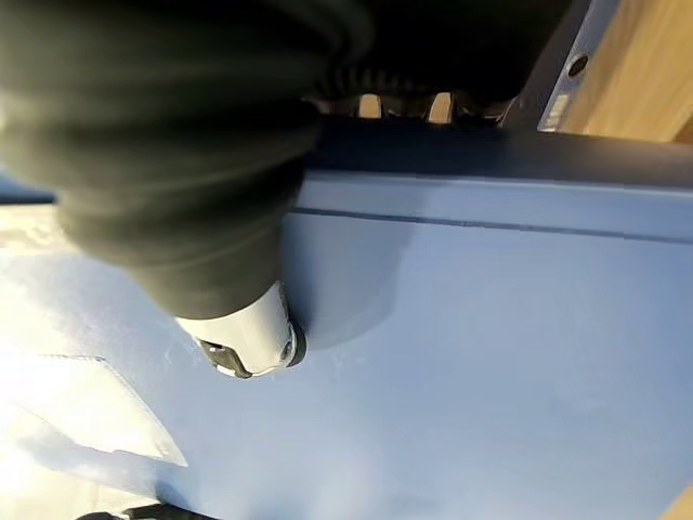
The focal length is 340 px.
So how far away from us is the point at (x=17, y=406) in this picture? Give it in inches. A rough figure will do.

7 in

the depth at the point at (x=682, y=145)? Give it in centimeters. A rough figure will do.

9 cm

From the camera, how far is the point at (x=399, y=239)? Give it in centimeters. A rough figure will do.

9 cm

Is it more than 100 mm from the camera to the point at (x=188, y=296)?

no

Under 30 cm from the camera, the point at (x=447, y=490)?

yes

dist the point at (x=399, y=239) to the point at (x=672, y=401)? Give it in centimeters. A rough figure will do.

9 cm

